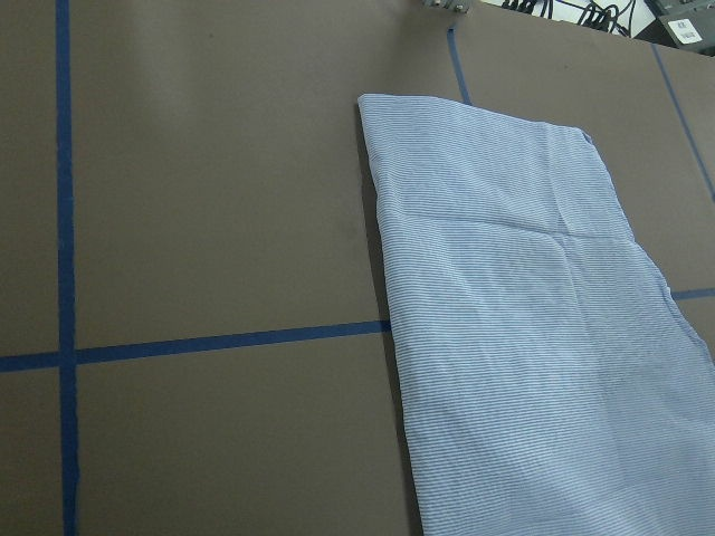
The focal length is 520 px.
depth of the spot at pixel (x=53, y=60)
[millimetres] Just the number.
404
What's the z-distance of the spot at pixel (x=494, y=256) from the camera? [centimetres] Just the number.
51.0
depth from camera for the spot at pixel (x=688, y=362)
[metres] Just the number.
0.577
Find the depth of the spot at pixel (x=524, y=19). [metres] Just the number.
0.683
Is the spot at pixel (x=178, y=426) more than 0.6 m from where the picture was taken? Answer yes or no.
No.
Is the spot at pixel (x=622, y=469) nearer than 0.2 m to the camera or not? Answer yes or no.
No.
